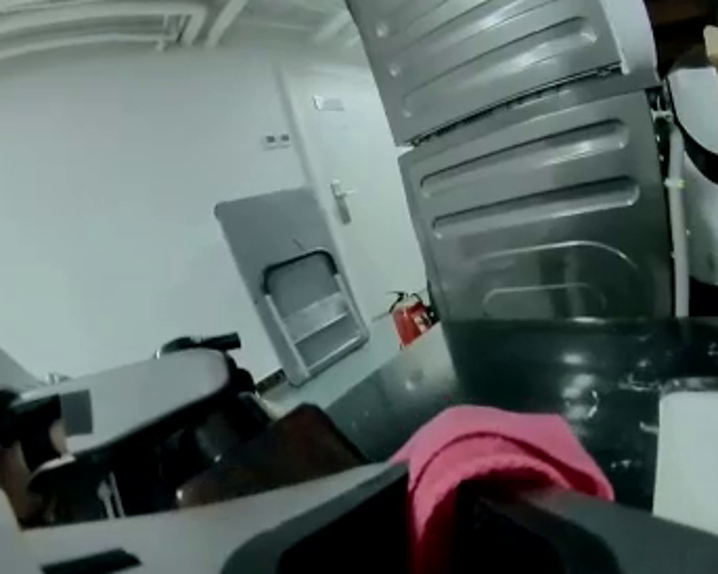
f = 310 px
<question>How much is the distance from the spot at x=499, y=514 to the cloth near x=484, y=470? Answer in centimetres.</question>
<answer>1.4 centimetres</answer>
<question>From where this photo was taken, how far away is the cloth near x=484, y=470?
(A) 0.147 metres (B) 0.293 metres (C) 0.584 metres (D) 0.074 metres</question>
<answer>D</answer>
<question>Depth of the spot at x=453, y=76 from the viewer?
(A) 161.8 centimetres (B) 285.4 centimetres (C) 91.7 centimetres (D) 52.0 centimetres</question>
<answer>D</answer>
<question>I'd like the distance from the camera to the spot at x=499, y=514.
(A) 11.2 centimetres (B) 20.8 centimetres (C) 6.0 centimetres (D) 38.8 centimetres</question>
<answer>C</answer>
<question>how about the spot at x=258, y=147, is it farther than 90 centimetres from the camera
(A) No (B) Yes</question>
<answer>B</answer>
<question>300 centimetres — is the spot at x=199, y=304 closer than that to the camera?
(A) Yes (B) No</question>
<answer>A</answer>
